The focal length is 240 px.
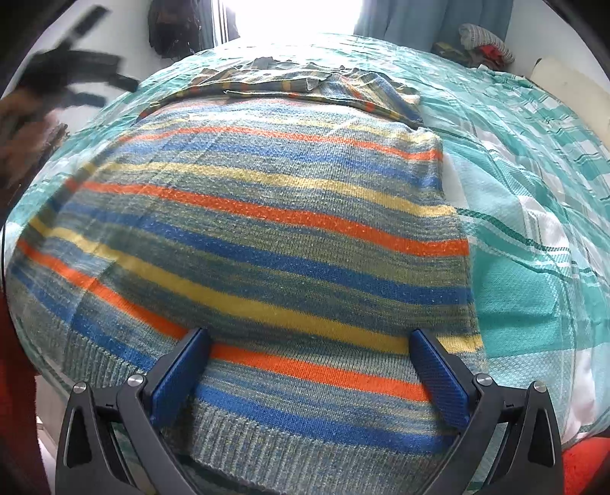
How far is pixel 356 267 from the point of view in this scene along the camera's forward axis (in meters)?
0.102

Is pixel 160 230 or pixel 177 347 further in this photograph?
pixel 160 230

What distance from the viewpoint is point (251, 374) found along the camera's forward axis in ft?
0.285

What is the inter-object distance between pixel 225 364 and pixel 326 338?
0.148ft

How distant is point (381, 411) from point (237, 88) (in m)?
0.331

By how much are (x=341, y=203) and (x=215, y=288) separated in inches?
2.86

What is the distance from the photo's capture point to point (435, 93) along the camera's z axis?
0.300m

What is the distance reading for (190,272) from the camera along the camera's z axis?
10.2cm

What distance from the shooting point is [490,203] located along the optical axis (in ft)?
0.402

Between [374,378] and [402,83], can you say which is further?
[402,83]

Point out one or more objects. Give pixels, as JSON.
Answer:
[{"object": "checked bedspread", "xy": [534, 229]}]

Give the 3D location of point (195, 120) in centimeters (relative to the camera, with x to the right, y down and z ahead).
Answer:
(-10.6, -13.4, 17.3)

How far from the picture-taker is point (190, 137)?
154mm

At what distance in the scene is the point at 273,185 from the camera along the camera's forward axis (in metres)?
0.120

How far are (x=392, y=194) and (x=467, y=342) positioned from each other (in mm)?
87

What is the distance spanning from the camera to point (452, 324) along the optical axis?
9.3 centimetres

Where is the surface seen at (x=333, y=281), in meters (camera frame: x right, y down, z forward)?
(0.010, 0.008, 0.100)

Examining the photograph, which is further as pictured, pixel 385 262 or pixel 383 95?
pixel 383 95
